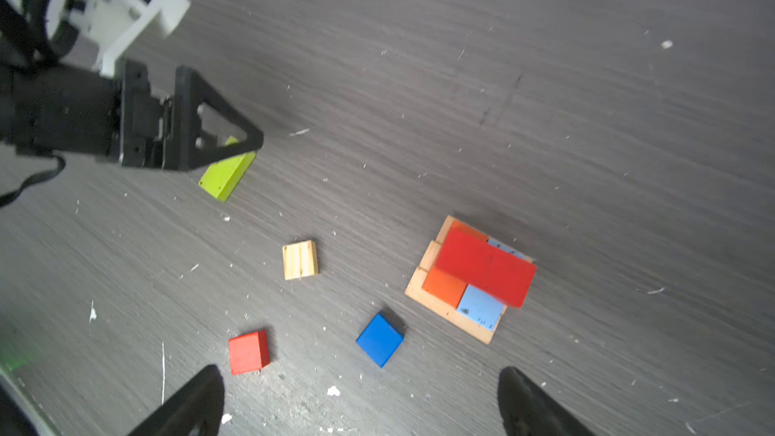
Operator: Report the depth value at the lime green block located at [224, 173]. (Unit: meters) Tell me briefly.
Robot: About 0.305 m.
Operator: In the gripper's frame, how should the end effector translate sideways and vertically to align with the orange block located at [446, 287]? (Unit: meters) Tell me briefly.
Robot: It's 0.066 m to the right and 0.061 m down.
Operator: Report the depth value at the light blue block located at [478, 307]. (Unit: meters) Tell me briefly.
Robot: About 0.218 m.
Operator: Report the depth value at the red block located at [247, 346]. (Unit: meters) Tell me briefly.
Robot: About 0.264 m.
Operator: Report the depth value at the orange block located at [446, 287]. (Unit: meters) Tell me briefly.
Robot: About 0.225 m.
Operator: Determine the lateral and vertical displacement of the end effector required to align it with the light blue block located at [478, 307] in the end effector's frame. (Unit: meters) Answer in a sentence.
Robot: It's 0.087 m to the right and 0.069 m down in the gripper's frame.
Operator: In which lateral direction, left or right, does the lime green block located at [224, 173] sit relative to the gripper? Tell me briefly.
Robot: Should be left.
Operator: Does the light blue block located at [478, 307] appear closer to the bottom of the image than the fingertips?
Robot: No.
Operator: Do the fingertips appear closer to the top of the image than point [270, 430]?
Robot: Yes.
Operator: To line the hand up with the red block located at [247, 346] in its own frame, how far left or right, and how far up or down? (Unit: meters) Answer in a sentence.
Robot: It's 0.103 m to the left and 0.132 m down in the gripper's frame.
